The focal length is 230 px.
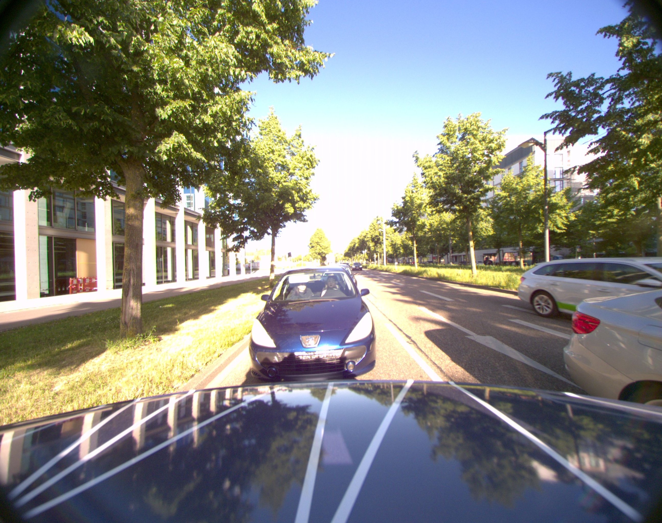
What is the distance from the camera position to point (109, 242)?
15046 mm

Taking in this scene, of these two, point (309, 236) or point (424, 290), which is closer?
point (424, 290)

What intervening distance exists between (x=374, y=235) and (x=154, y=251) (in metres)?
32.2

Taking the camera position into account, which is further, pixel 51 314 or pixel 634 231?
pixel 634 231

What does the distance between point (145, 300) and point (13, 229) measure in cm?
793

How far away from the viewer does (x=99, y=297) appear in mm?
12649

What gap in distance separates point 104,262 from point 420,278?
22447 millimetres

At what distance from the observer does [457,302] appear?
885cm

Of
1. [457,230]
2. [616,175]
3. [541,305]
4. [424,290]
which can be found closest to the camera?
[541,305]

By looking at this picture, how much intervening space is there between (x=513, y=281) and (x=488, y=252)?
238 feet

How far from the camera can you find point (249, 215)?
39.0ft

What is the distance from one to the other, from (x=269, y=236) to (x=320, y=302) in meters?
13.8

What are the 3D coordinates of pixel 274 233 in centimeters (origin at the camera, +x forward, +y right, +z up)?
(1461, -361, 192)

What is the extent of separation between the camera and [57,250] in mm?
13926

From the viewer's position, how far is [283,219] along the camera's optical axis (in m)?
14.1

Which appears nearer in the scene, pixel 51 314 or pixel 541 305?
pixel 541 305

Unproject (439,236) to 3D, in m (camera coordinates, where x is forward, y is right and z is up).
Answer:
(41.49, 19.07, 4.92)

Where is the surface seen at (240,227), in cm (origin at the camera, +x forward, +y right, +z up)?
(1397, -550, 217)

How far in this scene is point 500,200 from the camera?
24.8 metres

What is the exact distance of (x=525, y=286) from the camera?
20.7 feet

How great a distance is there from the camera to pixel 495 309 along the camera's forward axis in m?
7.60

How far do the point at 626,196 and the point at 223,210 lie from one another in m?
25.2

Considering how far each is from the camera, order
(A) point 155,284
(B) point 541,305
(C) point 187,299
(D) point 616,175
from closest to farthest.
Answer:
(B) point 541,305
(D) point 616,175
(C) point 187,299
(A) point 155,284
